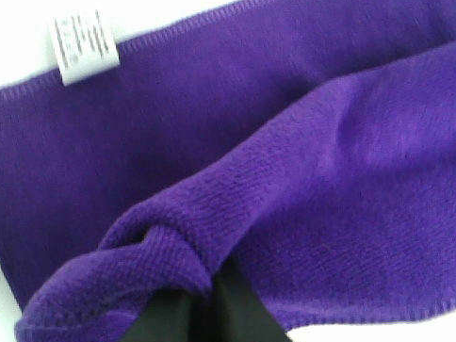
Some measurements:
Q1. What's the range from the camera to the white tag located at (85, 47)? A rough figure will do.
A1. The depth is 20 centimeters.

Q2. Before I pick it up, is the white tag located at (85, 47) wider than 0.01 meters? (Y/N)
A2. Y

